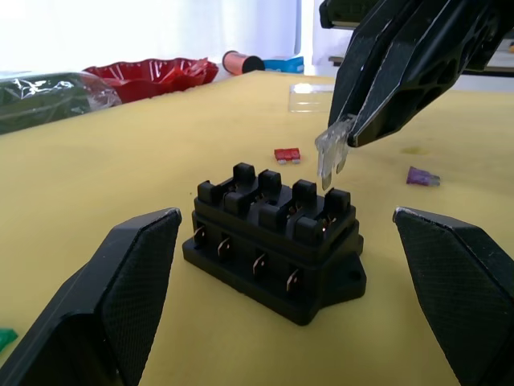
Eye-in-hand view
Which is it for the fuse box seen at x=275, y=248 to reach the red fuse seen at x=286, y=155: farther from the camera, or closer to it? farther
right or left: where does the purplish fuse seen at x=422, y=176 have to go to get to the grey fuse seen at x=332, y=151? left
Going by the image alone, is the purplish fuse seen at x=422, y=176 on the right or the left of the red fuse seen at x=286, y=155? right
Camera-relative depth: does the purplish fuse seen at x=422, y=176 move closer or farther to get to the fuse box seen at x=275, y=248? closer
For the purplish fuse seen at x=422, y=176 to reach the grey fuse seen at x=332, y=151, which depth direction relative to the camera is needed: farther or closer? closer
For the purplish fuse seen at x=422, y=176, the stationary target, which direction must the fuse box seen at x=275, y=248 be moved horizontally in the image? right
